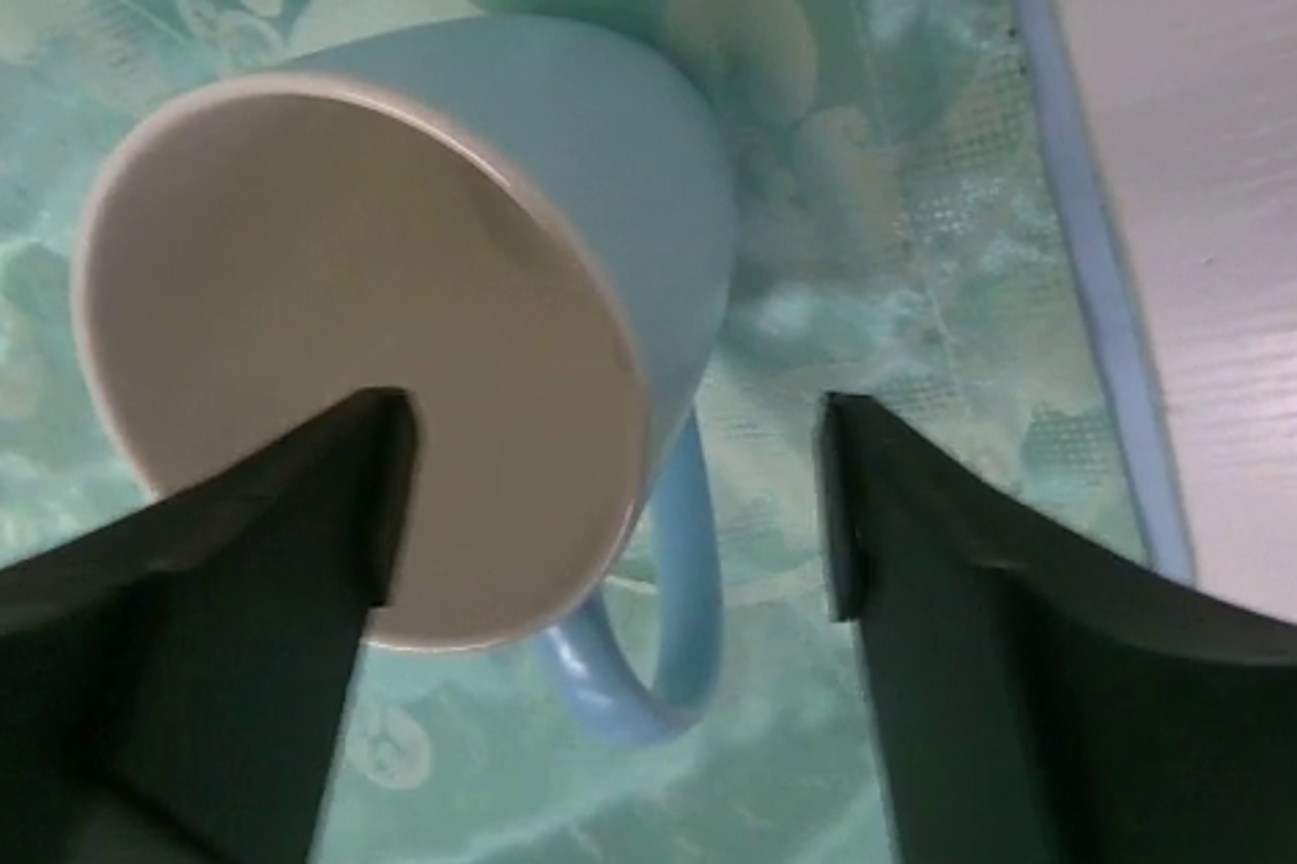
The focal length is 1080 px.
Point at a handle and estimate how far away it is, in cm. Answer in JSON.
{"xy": [686, 656], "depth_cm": 17.3}
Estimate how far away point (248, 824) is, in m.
0.098
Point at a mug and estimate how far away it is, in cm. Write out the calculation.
Location: (577, 176)
Opposite edges: (163, 107), (670, 455)
Size in pixels = √((670 - 163)² + (455 - 107)²) = 615 px
True size ≈ 7.5 cm
Depth = focal length × true size / size in pixels = 1080 × 7.5 / 615 = 13.2 cm
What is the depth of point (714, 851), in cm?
28.7
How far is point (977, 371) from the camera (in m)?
0.219
